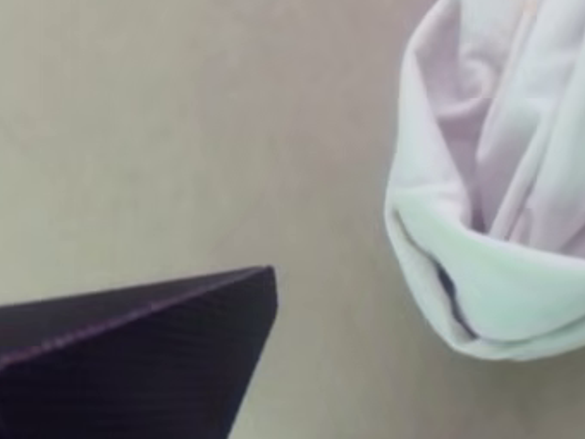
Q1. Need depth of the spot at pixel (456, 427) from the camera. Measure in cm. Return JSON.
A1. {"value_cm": 21.7}

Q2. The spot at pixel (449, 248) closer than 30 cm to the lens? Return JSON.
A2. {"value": true}

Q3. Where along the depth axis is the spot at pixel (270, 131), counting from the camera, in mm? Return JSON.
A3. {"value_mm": 204}

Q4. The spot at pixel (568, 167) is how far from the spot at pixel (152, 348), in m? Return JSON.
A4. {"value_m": 0.100}

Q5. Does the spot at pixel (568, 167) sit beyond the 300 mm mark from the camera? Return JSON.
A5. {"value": false}

